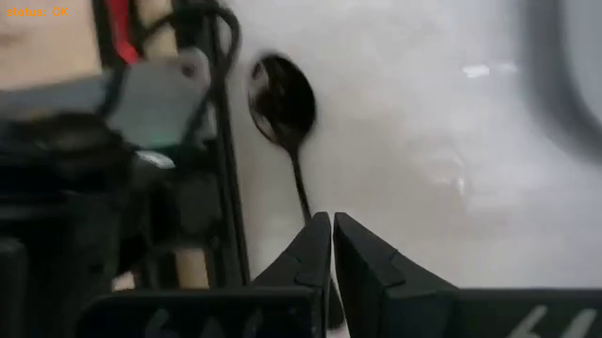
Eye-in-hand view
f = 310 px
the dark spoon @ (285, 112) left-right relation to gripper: left
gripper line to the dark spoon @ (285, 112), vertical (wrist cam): up by 23 mm
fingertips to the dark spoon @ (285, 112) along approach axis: 112 mm
